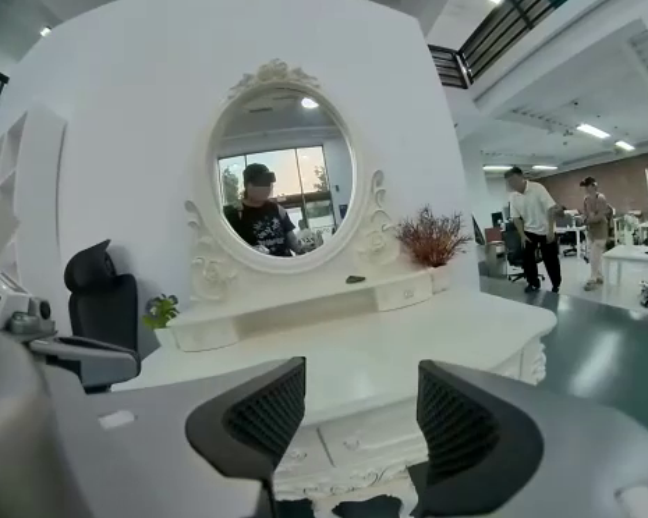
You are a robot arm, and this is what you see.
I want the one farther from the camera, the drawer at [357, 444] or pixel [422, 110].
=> pixel [422, 110]
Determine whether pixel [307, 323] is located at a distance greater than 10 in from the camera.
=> yes
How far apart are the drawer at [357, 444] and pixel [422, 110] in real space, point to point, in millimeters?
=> 988 mm
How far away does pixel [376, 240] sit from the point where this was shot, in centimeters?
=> 62.1 cm
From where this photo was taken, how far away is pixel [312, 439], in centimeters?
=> 25.8 cm
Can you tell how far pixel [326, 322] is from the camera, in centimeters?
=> 55.9 cm
